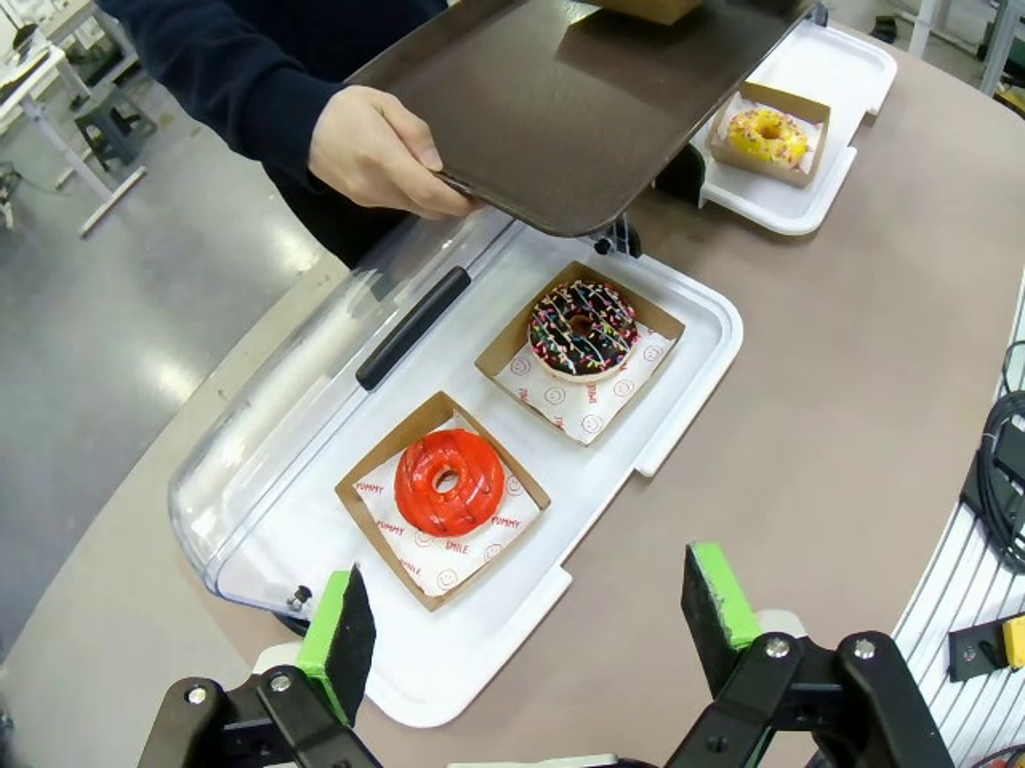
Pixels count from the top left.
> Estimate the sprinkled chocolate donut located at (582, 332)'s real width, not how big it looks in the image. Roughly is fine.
About 9 cm
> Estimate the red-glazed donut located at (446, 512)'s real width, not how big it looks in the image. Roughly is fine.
About 9 cm
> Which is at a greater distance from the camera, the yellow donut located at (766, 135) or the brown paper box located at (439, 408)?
The yellow donut
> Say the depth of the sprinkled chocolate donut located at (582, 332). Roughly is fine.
About 50 cm
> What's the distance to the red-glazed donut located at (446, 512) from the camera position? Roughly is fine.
About 45 cm
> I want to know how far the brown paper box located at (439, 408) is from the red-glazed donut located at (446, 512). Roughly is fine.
About 10 cm
